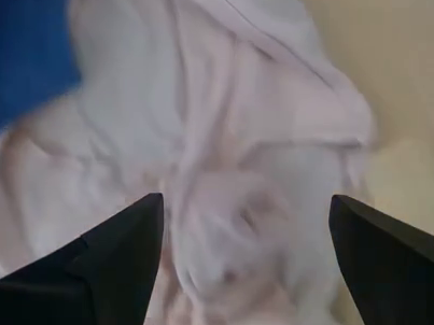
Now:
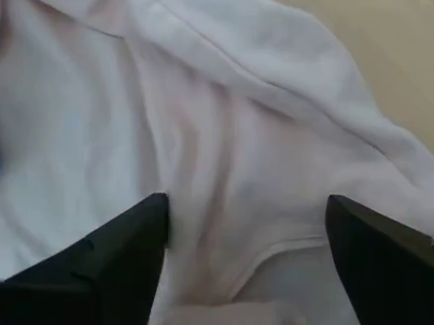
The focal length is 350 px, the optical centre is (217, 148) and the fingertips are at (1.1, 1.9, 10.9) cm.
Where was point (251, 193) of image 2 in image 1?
[252, 103]
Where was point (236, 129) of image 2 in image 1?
[240, 62]
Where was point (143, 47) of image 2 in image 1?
[184, 4]
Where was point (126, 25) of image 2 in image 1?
out of view
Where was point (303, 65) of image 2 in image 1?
[286, 25]
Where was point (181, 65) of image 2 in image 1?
[208, 17]
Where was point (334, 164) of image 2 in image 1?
[299, 90]
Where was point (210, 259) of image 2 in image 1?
[221, 145]
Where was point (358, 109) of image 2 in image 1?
[313, 53]
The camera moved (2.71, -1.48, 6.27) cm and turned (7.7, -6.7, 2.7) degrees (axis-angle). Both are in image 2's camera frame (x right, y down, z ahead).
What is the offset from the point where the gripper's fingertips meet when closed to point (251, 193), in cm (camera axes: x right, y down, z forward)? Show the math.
In image 1: (252, 103)
Lens distortion: small
Without the rotation = (252, 103) rotated by (-7.7, 6.7, -2.7) degrees = (292, 147)
Parallax in y = 147 − 193 = -46 px
Pixels from centre = 147 − 148 = -1 px
Depth = (focal length × move down − pixels from centre × move ahead) ÷ parallax = (350 × (-1.48) − (-1) × 6.27) ÷ (-46) = (-518 − (-6.27)) ÷ (-46) = -511.73 ÷ (-46) = 11.1 cm
Right of the camera = (x − centre x) × depth ÷ focal length = (251 − 217) × 11.1 ÷ 350 = 1.1 cm
Down from the camera = (y − centre y) × depth ÷ focal length = (193 − 148) × 11.1 ÷ 350 = 1.4 cm
From the fingertips = (right, down, depth) − fingertips = (1.1, 1.4, 11.1) − (1.1, 1.9, 10.9) = (0.0, -0.5, 0.2) cm
Between the fingers? yes
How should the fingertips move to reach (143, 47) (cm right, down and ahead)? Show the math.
In image 1: (184, 4)
Lens distortion: small
Without the rotation = (184, 4) rotated by (-7.7, 6.7, -2.7) degrees = (220, 58)
Parallax in x = 220 − 143 = 77 px
Pixels from centre = 220 − 217 = 3 px
Depth = (focal length × move right − pixels from centre × move ahead) ÷ parallax = (350 × 2.71 − 3 × 6.27) ÷ 77 = (948.5 − 18.81) ÷ 77 = 929.69 ÷ 77 = 12.1 cm
Right of the camera = (x − centre x) × depth ÷ focal length = (143 − 217) × 12.1 ÷ 350 = -2.6 cm
Down from the camera = (y − centre y) × depth ÷ focal length = (47 − 148) × 12.1 ÷ 350 = -3.5 cm
From the fingertips = (right, down, depth) − fingertips = (-2.6, -3.5, 12.1) − (1.1, 1.9, 10.9) = (-3.7, -5.4, 1.2) cm
Between the fingers? no
